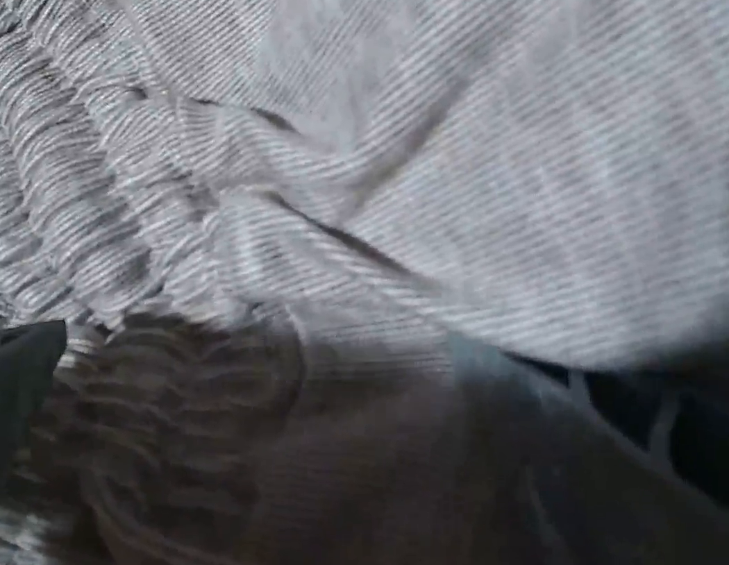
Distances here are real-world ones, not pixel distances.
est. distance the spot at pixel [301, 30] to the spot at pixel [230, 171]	3 cm.
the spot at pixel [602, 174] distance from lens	8 cm.
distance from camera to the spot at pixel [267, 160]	10 cm.
